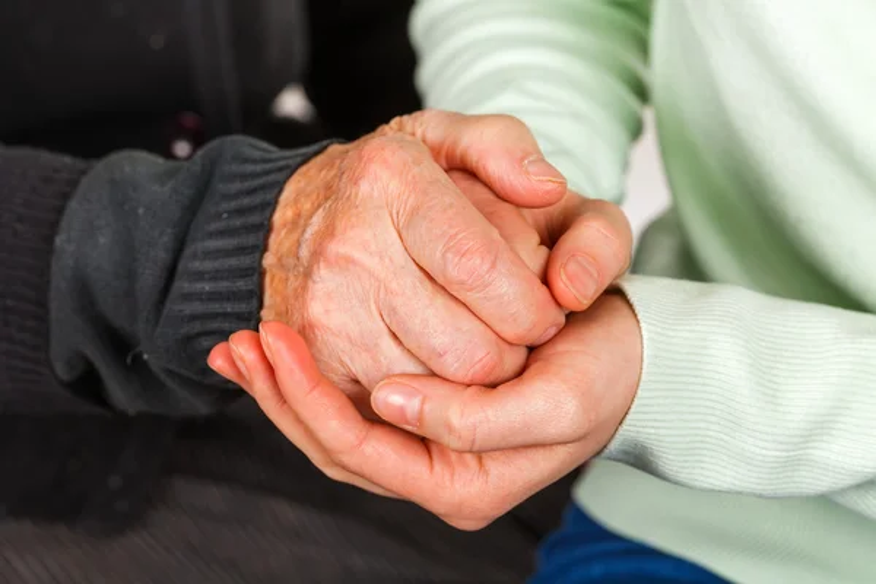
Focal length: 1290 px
How far away does the spot at pixel (333, 247) sit from the point where this was shot?
1: 43 centimetres
2: 7 centimetres
3: 12 centimetres
4: 23 centimetres

1

Estimate the distance from the camera to the ribbed knit cuff @ (228, 251).
1: 11 centimetres
2: 46 centimetres
3: 23 centimetres
4: 91 centimetres

2

please estimate depth for the spot at pixel (746, 397)
1: 92 centimetres
2: 43 centimetres

2

Report the depth value at the spot at pixel (435, 481).
1: 21 centimetres
2: 41 centimetres
3: 79 centimetres
4: 152 centimetres

2

How far would I have to move to get from the ribbed knit cuff @ (228, 251) to the spot at pixel (863, 59) in a straight line?
1: 9 centimetres
2: 23 centimetres
3: 14 centimetres
4: 5 centimetres

2

How far does the spot at pixel (435, 481) sit from the spot at pixel (333, 247)?
1: 8 centimetres
2: 4 centimetres

1

